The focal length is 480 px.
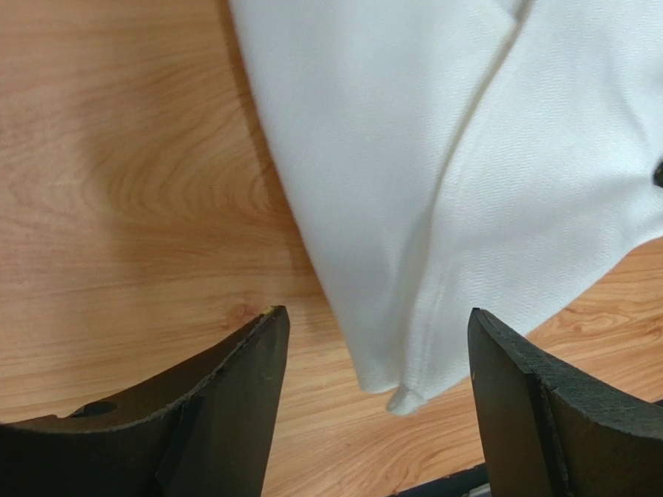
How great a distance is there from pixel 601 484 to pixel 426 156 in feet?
0.490

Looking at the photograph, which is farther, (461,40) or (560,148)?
(560,148)

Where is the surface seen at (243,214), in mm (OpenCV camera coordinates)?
(-31, -12, 180)

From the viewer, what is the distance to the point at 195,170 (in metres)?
0.171

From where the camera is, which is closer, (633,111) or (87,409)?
(87,409)

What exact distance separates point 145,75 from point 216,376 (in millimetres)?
108

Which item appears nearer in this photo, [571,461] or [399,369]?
[571,461]

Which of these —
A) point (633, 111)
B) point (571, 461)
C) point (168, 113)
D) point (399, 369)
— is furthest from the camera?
point (633, 111)

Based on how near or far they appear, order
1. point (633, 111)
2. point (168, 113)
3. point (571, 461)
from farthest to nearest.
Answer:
point (633, 111), point (168, 113), point (571, 461)

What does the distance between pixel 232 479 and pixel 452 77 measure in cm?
15.8

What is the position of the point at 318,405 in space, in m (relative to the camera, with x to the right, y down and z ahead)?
(-0.005, 0.070, 0.215)

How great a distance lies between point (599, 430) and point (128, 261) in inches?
6.08

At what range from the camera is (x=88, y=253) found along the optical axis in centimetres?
16.7

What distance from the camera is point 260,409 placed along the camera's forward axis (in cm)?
11.6

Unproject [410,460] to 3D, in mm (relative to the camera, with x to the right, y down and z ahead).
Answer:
(41, 110, 244)

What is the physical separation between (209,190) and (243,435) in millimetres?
95

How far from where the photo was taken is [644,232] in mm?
235

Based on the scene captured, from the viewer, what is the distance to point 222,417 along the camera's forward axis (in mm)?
90

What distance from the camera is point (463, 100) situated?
0.189 m

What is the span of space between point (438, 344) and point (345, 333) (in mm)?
38

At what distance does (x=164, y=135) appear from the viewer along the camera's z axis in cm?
16.4

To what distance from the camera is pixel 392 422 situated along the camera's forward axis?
23.3 centimetres

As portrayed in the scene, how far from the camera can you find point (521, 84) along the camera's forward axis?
0.195 metres
